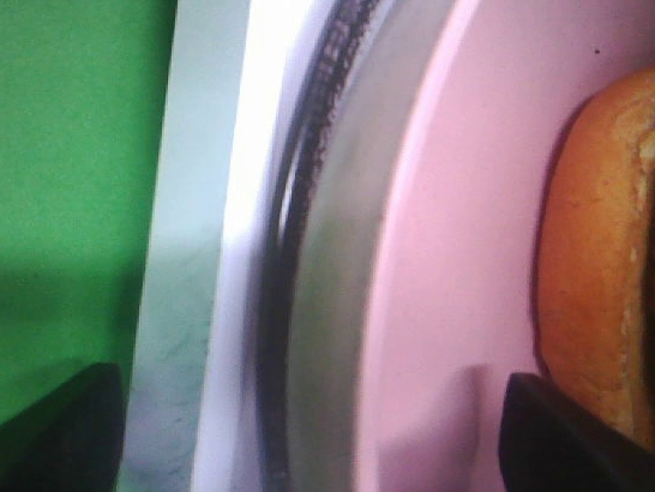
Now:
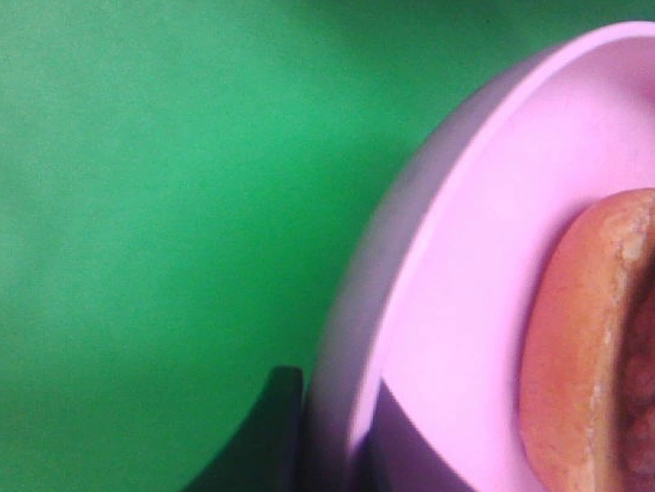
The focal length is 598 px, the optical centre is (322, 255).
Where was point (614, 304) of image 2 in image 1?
moved
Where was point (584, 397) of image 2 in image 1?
moved
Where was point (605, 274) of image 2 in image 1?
moved
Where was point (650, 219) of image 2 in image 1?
moved
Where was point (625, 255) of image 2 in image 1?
moved
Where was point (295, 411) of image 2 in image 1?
on the gripper
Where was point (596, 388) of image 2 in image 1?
moved
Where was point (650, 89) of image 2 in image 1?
out of view
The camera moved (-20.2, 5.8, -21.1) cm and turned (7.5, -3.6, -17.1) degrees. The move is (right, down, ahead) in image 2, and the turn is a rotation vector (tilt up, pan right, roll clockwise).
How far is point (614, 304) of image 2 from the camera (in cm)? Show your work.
Match in image 1: it moved, so can't triangulate
Estimated depth: about 14.8 cm
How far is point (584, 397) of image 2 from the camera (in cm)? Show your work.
Match in image 1: it moved, so can't triangulate
Estimated depth: about 15.0 cm
